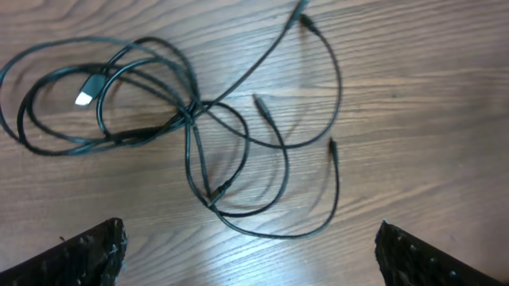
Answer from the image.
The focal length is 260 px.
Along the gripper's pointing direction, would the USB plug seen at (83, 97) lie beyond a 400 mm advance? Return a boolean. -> False
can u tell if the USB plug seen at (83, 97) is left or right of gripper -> Confirmed: left.
